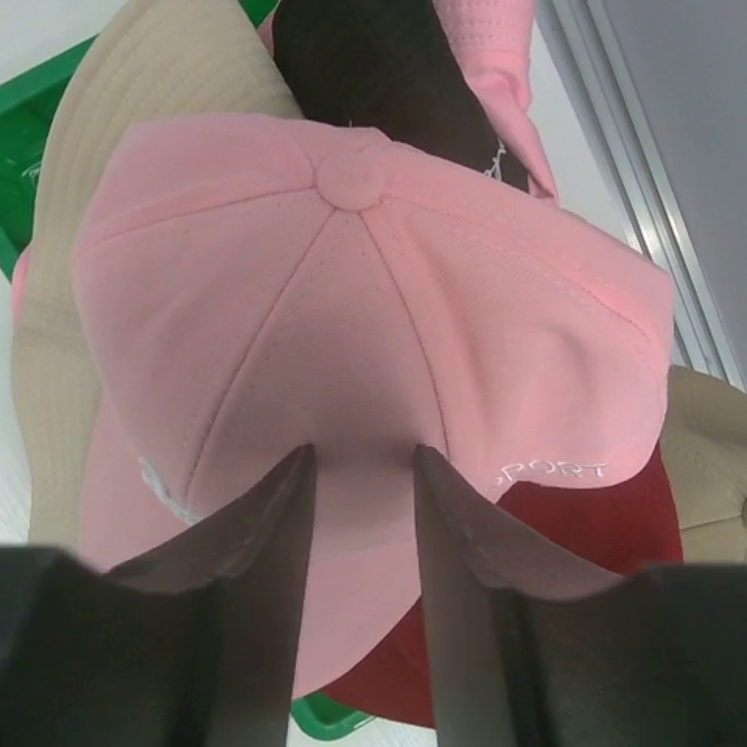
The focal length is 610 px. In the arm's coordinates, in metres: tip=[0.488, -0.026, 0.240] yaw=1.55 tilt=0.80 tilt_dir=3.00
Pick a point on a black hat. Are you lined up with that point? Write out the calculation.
Black hat: pixel (378, 80)
Going straight down, the gripper lands at: (355, 446)
Error right in the picture ≈ 0.021 m
Error up in the picture ≈ 0.131 m
Picture right, in the arm's axes = (cos(yaw), sin(yaw)) = (cos(1.55), sin(1.55)) = (0.021, 1.000)
Picture up, in the arm's axes = (-sin(yaw), cos(yaw)) = (-1.000, 0.021)
Move = error right * picture right + error up * picture up = 0.021 * (0.021, 1.000) + 0.131 * (-1.000, 0.021) = (-0.131, 0.024) m
New position = tip + move = (0.488, -0.026) + (-0.131, 0.024) = (0.357, -0.002) m
Length of the move = sqrt((-0.131)^2 + 0.024^2) = 0.133 m
Lined up (within 0.02 m)? 0.133 >= 0.02, so no
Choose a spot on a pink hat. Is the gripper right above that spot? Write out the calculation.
Pink hat: pixel (363, 343)
Going straight down, the gripper lands at: (355, 446)
Error right in the picture ≈ 0.002 m
Error up in the picture ≈ 0.027 m
Picture right, in the arm's axes = (cos(yaw), sin(yaw)) = (cos(1.55), sin(1.55)) = (0.021, 1.000)
Picture up, in the arm's axes = (-sin(yaw), cos(yaw)) = (-1.000, 0.021)
Move = error right * picture right + error up * picture up = 0.002 * (0.021, 1.000) + 0.027 * (-1.000, 0.021) = (-0.027, 0.003) m
New position = tip + move = (0.488, -0.026) + (-0.027, 0.003) = (0.461, -0.023) m
Length of the move = sqrt((-0.027)^2 + 0.003^2) = 0.027 m
Lined up (within 0.02 m)? 0.027 >= 0.02, so no
